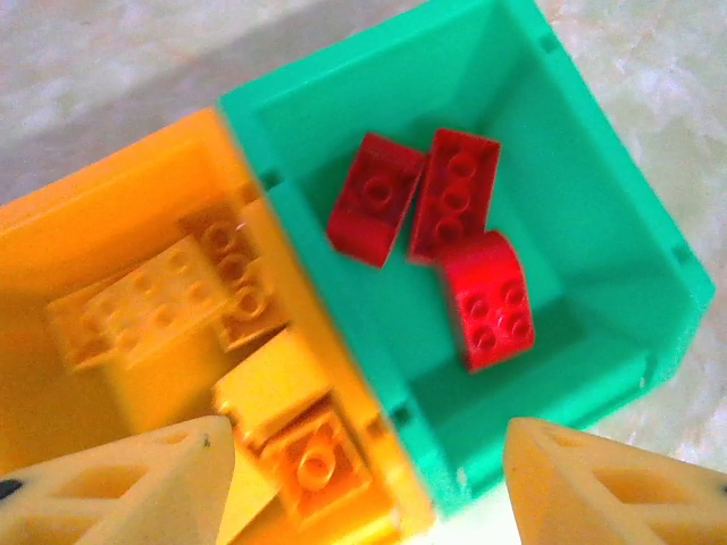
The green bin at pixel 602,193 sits 0.166 m from the camera.
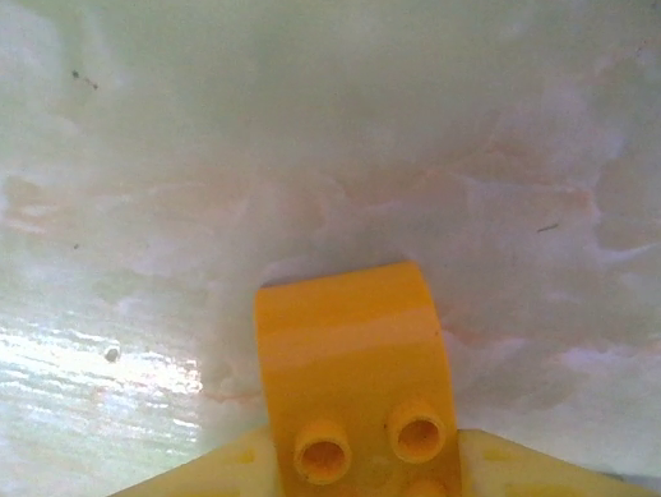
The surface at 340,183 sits 0.095 m from the camera.
